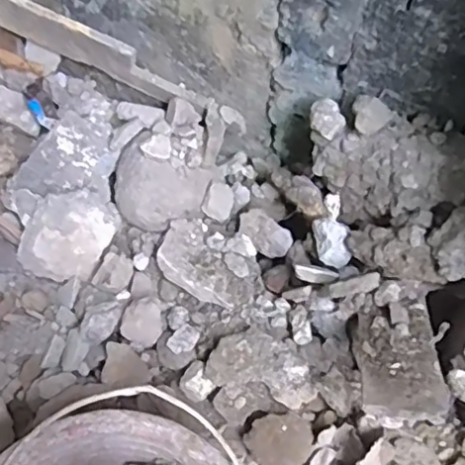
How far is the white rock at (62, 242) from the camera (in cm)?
68.9
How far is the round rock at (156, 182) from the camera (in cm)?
68.3
